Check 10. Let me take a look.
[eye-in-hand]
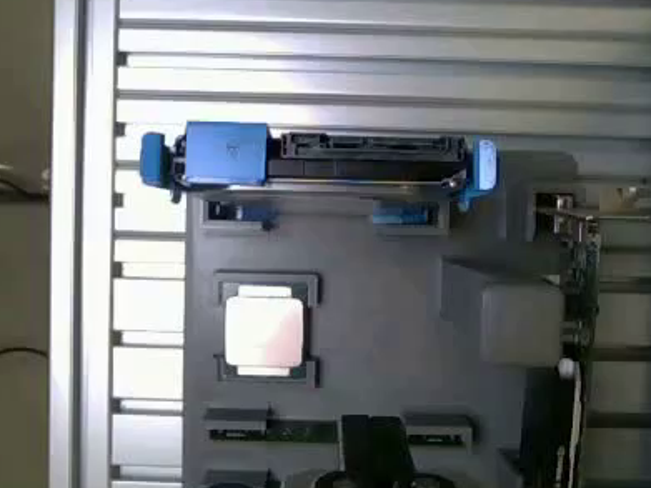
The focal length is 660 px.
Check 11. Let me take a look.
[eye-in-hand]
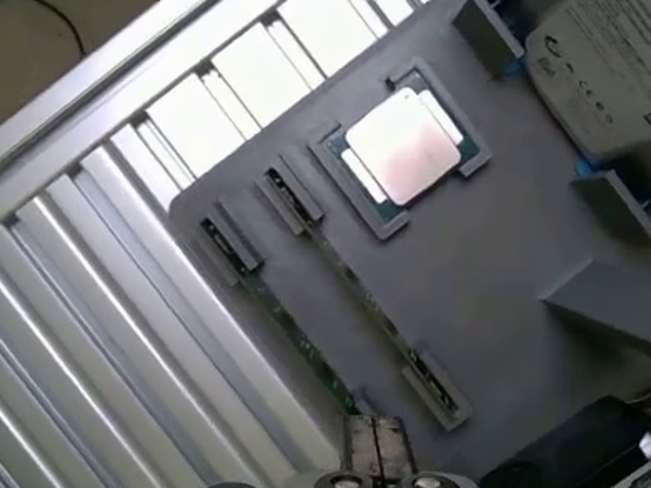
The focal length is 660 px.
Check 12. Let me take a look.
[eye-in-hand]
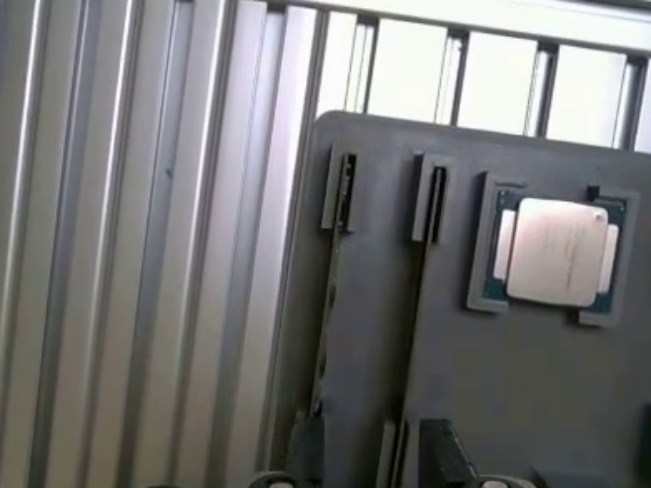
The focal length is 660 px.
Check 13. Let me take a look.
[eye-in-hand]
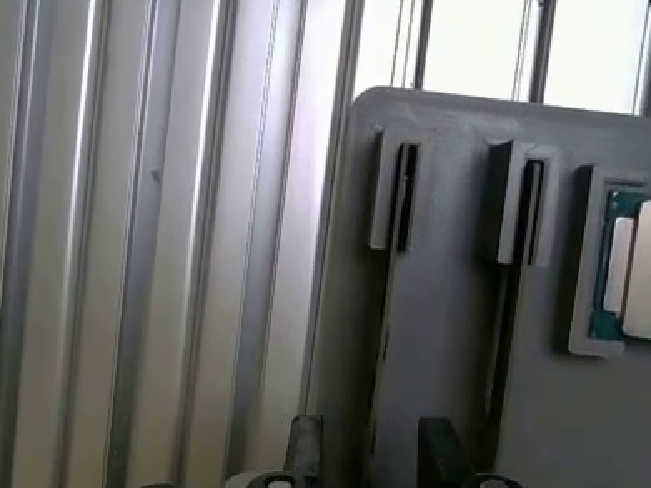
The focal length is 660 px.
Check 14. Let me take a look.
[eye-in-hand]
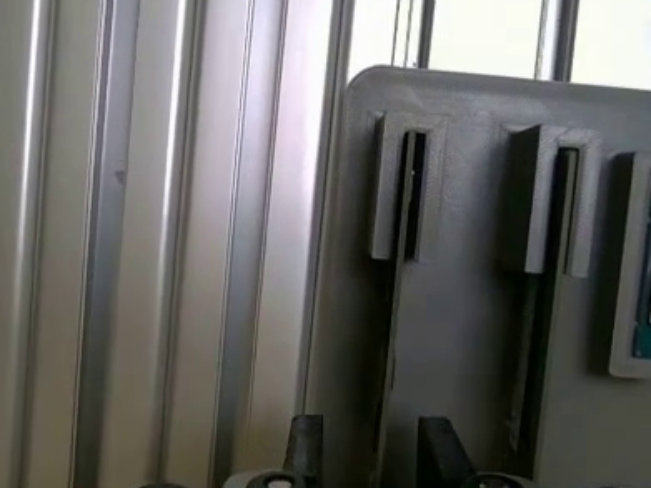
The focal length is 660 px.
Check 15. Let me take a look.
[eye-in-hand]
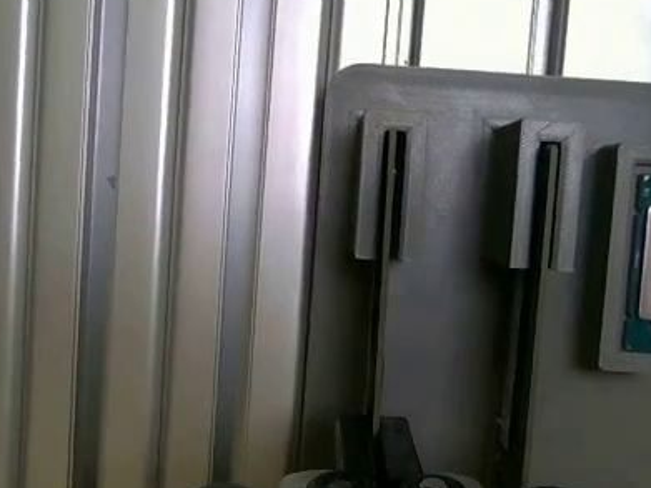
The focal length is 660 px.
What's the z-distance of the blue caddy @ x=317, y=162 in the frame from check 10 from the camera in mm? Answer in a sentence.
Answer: Looking through the camera, the blue caddy @ x=317, y=162 in the frame from check 10 is about 218 millimetres away.
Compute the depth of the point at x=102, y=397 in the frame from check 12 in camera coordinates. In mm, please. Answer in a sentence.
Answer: The point at x=102, y=397 in the frame from check 12 lies at roughly 288 millimetres from the camera.
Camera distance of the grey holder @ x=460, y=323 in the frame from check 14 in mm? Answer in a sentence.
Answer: The range from the camera to the grey holder @ x=460, y=323 in the frame from check 14 is 177 millimetres.
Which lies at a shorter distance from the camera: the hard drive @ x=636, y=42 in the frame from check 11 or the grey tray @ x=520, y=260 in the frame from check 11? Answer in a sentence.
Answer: Between the hard drive @ x=636, y=42 in the frame from check 11 and the grey tray @ x=520, y=260 in the frame from check 11, the lens is nearest to the hard drive.
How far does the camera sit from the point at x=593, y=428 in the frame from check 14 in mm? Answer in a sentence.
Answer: The depth of the point at x=593, y=428 in the frame from check 14 is 178 millimetres.
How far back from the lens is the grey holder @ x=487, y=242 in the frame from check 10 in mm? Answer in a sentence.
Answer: Relative to the camera, the grey holder @ x=487, y=242 in the frame from check 10 sits at a depth of 365 millimetres.
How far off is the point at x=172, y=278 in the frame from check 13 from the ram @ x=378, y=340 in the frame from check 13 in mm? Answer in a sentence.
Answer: The 3D distance between the ram @ x=378, y=340 in the frame from check 13 and the point at x=172, y=278 in the frame from check 13 comes to 69 millimetres.
